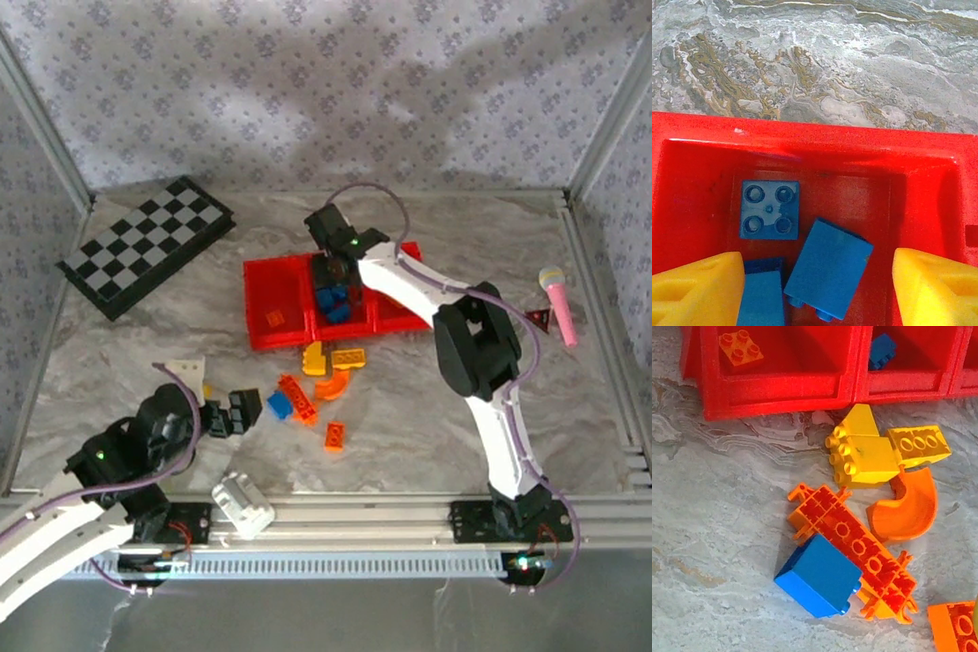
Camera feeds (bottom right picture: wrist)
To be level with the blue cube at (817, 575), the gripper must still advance 9.1 centimeters.
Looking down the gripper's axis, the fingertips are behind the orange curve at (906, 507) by 17.5 centimeters.
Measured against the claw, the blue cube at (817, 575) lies right.
